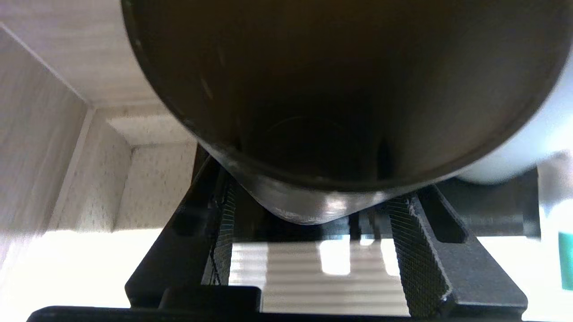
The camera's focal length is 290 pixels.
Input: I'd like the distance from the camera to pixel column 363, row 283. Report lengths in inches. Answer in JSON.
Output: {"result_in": 6.2}
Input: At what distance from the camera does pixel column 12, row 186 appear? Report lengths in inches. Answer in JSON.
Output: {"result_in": 6.5}
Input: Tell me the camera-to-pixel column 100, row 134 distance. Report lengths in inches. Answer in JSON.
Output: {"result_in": 8.7}
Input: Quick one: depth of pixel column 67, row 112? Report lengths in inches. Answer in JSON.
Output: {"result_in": 8.2}
